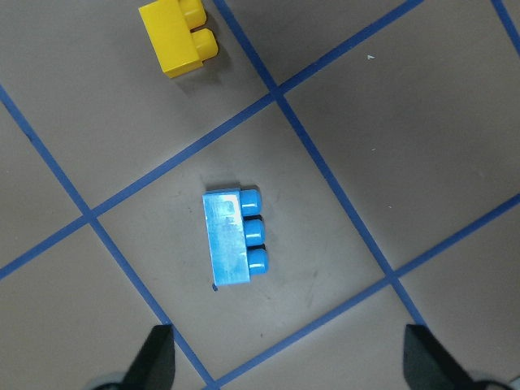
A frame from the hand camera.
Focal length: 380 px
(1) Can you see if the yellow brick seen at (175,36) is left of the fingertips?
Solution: yep
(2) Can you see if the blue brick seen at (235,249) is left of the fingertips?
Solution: yep
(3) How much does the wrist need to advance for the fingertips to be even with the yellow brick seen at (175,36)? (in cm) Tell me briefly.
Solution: 21.4 centimetres ahead.
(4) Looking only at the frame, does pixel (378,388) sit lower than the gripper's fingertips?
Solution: Yep.
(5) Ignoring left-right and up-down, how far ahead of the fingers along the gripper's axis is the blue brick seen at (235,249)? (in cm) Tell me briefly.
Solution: Still 21.9 centimetres.
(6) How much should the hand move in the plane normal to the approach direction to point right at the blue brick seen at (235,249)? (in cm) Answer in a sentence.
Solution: It's 4.1 centimetres left and 2.0 centimetres down.
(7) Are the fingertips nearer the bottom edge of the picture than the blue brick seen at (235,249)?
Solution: Yep.
